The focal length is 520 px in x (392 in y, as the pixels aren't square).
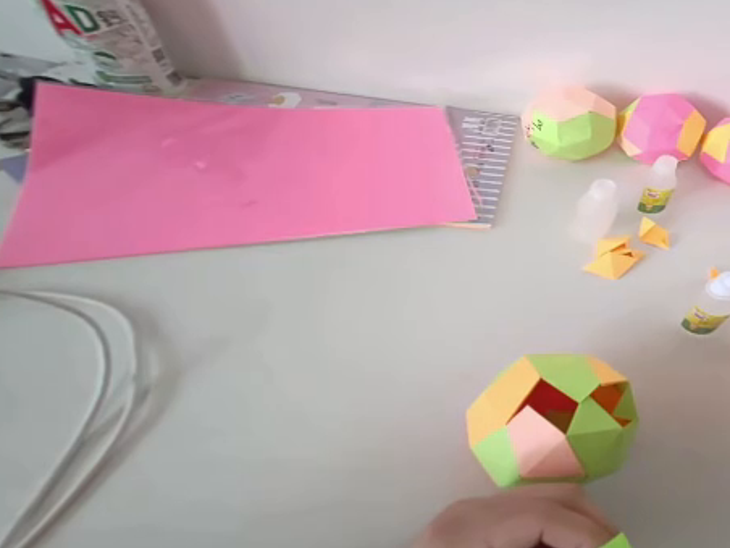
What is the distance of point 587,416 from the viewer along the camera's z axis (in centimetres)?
26.1

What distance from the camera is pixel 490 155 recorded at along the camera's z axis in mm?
527

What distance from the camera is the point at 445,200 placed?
483 mm

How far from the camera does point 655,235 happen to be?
16.60 inches

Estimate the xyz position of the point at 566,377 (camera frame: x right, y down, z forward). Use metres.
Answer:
(0.095, 0.077, 0.277)

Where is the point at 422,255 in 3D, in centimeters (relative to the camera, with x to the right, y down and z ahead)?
(3.7, -1.8, 45.0)

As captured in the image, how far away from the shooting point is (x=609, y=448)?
0.839 feet

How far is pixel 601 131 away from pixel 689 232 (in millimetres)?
156

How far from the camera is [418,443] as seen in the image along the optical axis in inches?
14.10

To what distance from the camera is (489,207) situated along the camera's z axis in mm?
478

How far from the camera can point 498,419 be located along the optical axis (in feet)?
0.925

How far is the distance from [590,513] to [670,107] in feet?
1.450

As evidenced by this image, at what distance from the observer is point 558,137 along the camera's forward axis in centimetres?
45.8

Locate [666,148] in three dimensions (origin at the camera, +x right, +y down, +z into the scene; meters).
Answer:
(0.256, -0.159, 0.435)
